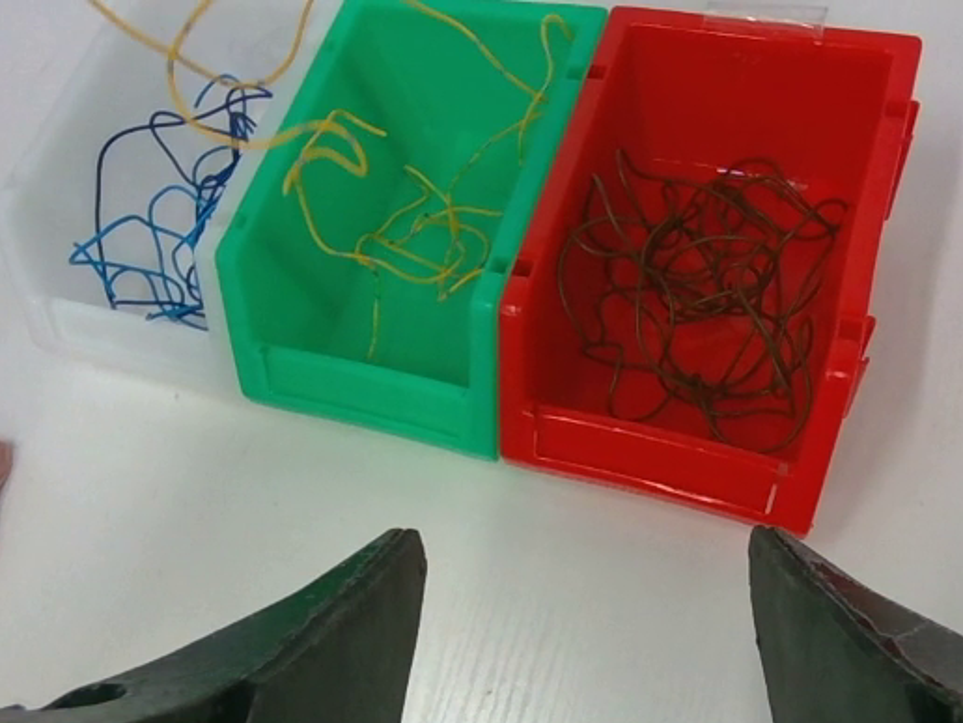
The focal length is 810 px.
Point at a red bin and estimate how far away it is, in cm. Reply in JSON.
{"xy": [717, 103], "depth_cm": 33.3}
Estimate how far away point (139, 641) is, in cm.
34.9
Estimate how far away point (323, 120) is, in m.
0.34
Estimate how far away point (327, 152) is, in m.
0.34
